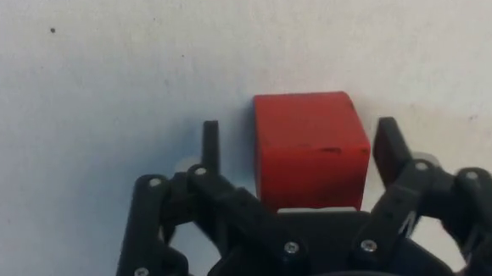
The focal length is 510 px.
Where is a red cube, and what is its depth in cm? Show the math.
Pixel: (313, 148)
Opposite edges: (256, 152), (369, 150)
Size in pixels = √((369 − 256)² + (152 − 150)²) = 113 px
Real size ≈ 4.9 cm
Depth = focal length × real size ÷ size in pixels = 510 × 4.9 ÷ 113 = 22.1 cm
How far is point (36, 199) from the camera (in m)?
0.303
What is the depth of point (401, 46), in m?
0.250
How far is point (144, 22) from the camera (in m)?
0.239
